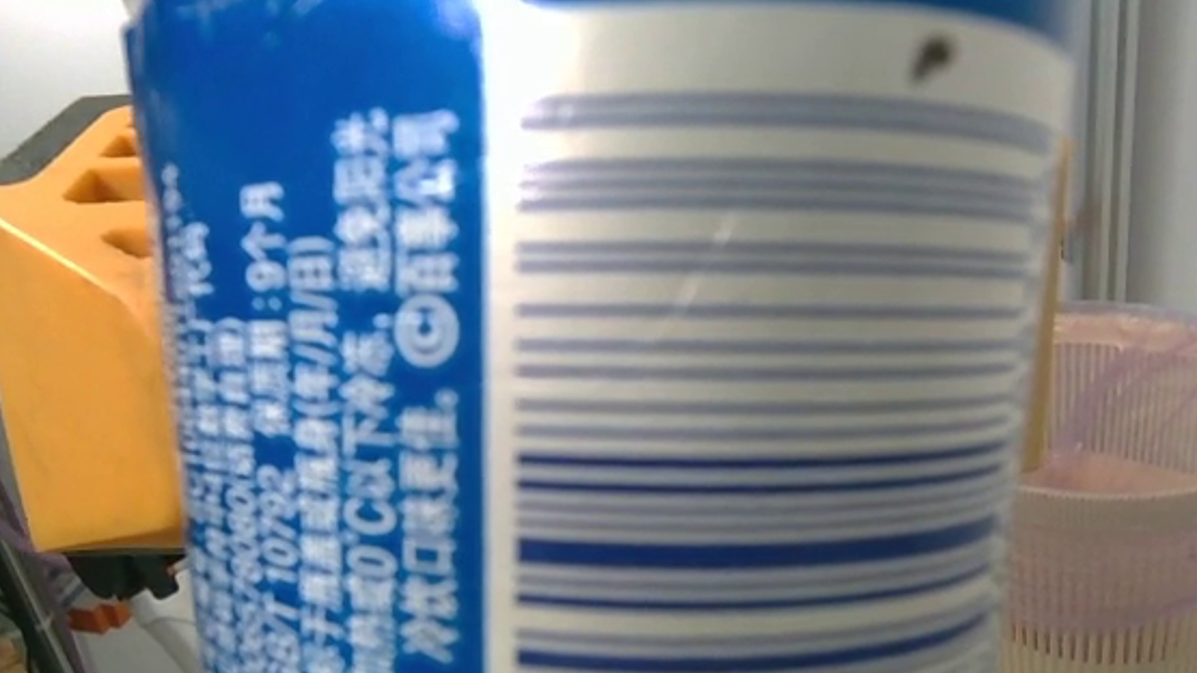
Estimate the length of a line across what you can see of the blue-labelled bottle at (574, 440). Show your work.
Actual size ≈ 5.4 cm
Edges: (182, 440), (1014, 440)
Size in pixels = 1014 − 182 = 832 px
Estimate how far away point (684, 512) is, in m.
0.044
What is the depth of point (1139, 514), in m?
0.382
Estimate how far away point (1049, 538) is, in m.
0.404
